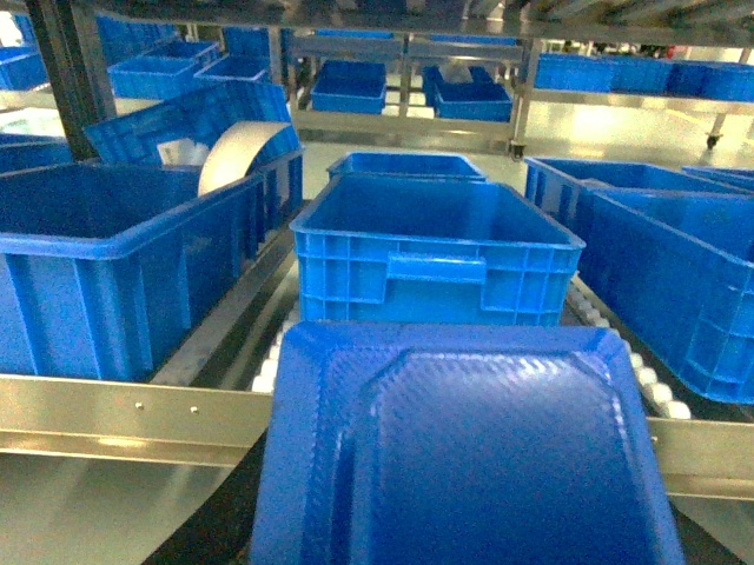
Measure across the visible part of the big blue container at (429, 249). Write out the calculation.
Real span: about 29.7 cm
Edge pixels: (295, 246), (579, 253)
Apparent span = sqrt((579 - 295)^2 + (253 - 246)^2) = 284 px
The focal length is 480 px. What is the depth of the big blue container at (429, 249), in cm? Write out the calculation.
Distance from the camera = focal length * real span / apparent span = 480 * 29.7 / 284 = 50.2 cm
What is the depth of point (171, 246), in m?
0.535
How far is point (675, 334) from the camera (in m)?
0.577
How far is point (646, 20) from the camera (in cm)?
107.4
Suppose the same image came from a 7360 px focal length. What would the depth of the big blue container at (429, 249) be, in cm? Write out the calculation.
Distance from the camera = focal length * real span / apparent span = 7360 * 29.7 / 284 = 769.7 cm
